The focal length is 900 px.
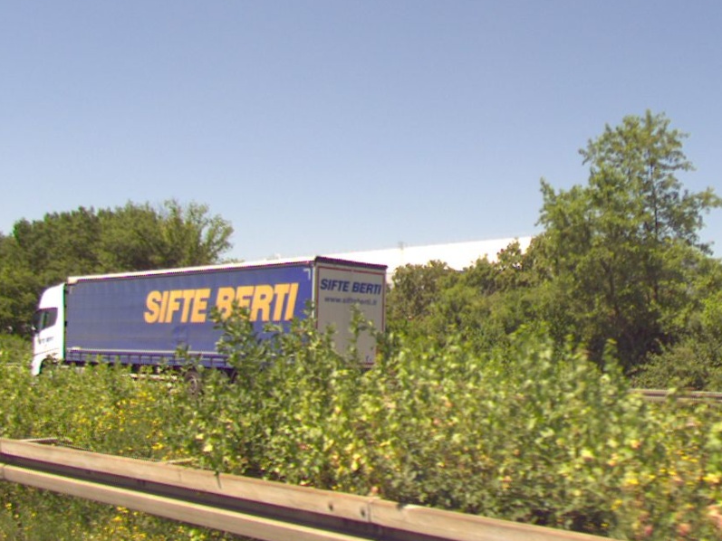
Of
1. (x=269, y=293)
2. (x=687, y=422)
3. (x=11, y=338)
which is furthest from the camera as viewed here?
(x=11, y=338)

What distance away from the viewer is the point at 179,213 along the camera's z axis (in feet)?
249

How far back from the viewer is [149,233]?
75690mm

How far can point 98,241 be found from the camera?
81663mm

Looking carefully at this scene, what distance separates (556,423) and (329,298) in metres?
18.6

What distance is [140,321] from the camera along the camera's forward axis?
97.2 ft

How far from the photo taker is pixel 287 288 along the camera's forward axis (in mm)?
24263

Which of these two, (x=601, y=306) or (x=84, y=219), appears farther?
(x=84, y=219)

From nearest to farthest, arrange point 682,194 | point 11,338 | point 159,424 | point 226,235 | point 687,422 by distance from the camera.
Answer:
point 687,422, point 159,424, point 682,194, point 11,338, point 226,235

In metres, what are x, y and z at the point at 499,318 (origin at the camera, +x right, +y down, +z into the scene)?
(5.14, 1.72, 32.84)

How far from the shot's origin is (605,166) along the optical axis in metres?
28.3

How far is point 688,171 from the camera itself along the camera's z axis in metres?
30.0

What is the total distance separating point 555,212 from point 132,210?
179ft

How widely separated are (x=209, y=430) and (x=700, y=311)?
75.3 feet

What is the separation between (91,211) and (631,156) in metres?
60.4

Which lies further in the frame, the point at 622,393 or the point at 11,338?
the point at 11,338

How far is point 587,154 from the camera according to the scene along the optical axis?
31.3 m

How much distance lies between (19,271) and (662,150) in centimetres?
5701

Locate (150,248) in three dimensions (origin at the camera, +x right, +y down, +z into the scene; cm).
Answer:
(-1692, -169, 7651)

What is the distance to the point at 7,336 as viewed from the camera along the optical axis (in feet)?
237

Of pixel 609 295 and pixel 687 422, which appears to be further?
pixel 609 295

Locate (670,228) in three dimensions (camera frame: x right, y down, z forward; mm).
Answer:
(11278, -1520, 31929)

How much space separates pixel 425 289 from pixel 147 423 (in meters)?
16.0
